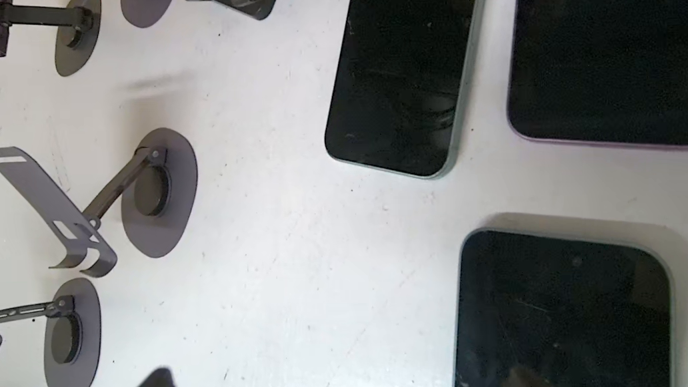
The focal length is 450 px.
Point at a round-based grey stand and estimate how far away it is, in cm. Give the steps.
Pixel: (155, 205)
Edge pixels: (140, 250), (180, 134)
Span in the image = √((180 − 140)² + (250 − 134)²) = 123 px
True span ≈ 8.2 cm
Depth = focal length × true span / span in the image = 450 × 8.2 / 123 = 30.0 cm
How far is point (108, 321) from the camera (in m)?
0.328
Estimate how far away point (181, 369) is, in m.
0.276
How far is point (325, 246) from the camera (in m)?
0.233
